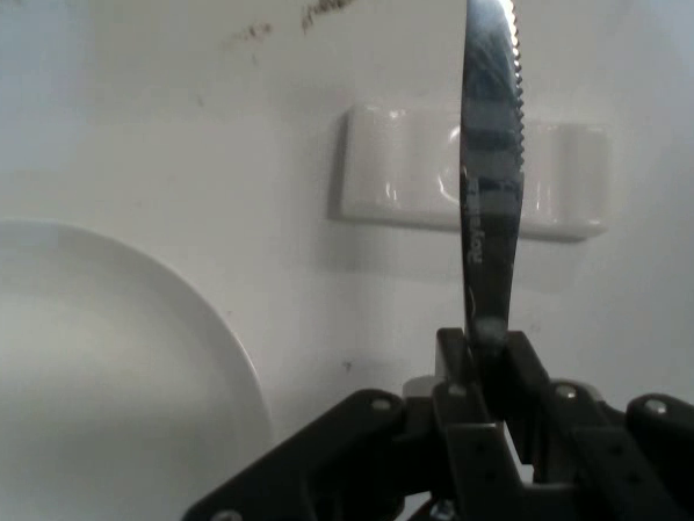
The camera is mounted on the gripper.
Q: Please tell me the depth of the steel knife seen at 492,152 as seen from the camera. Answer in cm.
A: 15.6 centimetres
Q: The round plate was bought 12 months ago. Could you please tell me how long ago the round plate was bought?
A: The round plate was bought 12 months ago.
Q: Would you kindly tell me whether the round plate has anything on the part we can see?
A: No, it looks empty.
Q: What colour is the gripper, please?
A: Black.
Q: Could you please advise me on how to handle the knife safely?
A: Keep fingers and other people clear of the serrated edge while moving it.
